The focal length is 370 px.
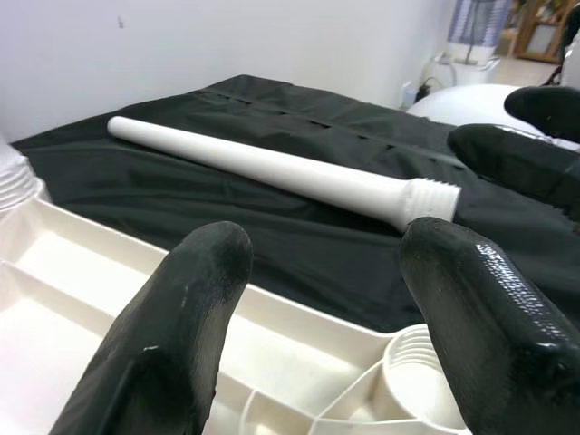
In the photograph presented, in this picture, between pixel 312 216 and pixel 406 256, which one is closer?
pixel 406 256

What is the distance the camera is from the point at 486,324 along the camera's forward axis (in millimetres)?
62

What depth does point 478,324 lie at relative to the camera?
64 mm

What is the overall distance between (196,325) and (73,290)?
0.217 m

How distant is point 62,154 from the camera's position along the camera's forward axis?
35.7 centimetres

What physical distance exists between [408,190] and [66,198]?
280mm

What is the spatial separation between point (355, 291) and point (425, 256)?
17.5cm

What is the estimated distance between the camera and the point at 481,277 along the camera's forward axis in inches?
2.62

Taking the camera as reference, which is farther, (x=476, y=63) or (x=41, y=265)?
(x=476, y=63)

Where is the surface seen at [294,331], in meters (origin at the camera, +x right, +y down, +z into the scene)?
(-0.001, 0.071, 0.217)

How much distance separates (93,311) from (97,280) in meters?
0.040

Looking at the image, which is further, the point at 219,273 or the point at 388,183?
the point at 388,183

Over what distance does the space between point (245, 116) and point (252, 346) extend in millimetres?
335

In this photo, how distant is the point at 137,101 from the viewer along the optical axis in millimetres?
452

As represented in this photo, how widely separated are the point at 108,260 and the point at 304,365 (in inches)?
6.11

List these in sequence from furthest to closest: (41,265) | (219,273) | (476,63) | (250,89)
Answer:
1. (476,63)
2. (250,89)
3. (41,265)
4. (219,273)

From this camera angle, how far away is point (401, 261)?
10.3 centimetres

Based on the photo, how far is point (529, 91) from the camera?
230 mm

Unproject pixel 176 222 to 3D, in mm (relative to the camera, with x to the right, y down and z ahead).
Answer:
(-97, 9, 296)

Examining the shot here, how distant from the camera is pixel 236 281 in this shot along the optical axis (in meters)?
0.091

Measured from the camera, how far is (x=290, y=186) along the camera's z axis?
0.334 meters

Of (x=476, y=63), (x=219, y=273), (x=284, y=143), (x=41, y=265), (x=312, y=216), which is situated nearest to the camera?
(x=219, y=273)

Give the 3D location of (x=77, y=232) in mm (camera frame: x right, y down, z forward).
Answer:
(-158, 16, 264)
